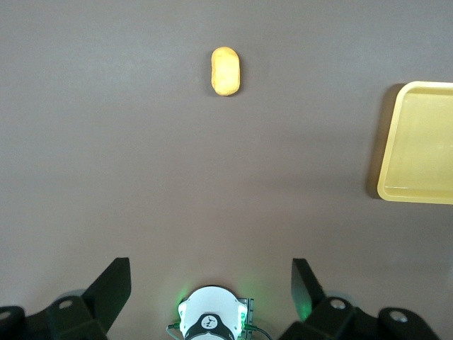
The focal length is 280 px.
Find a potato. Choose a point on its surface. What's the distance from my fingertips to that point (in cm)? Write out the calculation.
Where the fingertips would meet: at (211, 276), depth: about 16.4 cm
Potato: at (226, 71), depth: about 52.9 cm
Forward = object depth - fingertip depth = 52.9 - 16.4 = 36.5 cm
Right of the fingertips: about 0.7 cm
Down from the fingertips: about -25.7 cm
Distance = sqrt(forward^2 + right^2 + down^2) = sqrt(36.5^2 + 0.7^2 + (-25.7)^2) = 44.6 cm
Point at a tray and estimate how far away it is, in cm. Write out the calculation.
Pixel: (417, 142)
Edge pixels: (414, 201), (420, 81)
Apparent span = sqrt((420 - 414)^2 + (201 - 81)^2) = 120 px
Physical span: about 26.0 cm
Distance from the camera = focal length * physical span / apparent span = 280 * 26.0 / 120 = 60.7 cm
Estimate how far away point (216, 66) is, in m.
0.531
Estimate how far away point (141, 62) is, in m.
0.580
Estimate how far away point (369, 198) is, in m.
0.636
